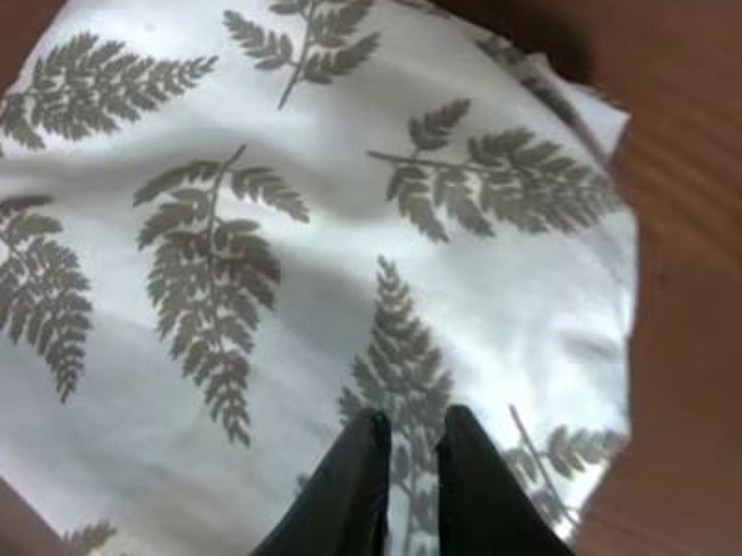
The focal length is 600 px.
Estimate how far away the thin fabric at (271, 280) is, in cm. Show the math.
Real size: about 24.8 cm
Edge pixels: (1, 108), (594, 487)
Size in the image = sqrt((594 - 1)^2 + (487 - 108)^2) = 704 px
Distance = focal length * real size / size in the image = 600 * 24.8 / 704 = 21.1 cm
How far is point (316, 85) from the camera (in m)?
0.22
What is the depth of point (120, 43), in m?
0.22
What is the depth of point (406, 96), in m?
0.22
